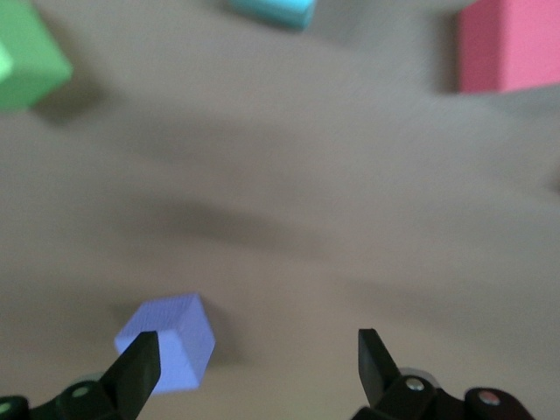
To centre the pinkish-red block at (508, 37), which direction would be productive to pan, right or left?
Right

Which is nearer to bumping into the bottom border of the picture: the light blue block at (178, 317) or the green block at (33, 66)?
The light blue block

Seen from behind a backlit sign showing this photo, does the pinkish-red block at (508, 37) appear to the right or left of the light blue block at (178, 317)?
Left

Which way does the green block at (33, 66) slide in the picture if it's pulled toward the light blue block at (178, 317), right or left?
Right

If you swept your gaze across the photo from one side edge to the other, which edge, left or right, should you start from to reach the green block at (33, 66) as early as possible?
Left

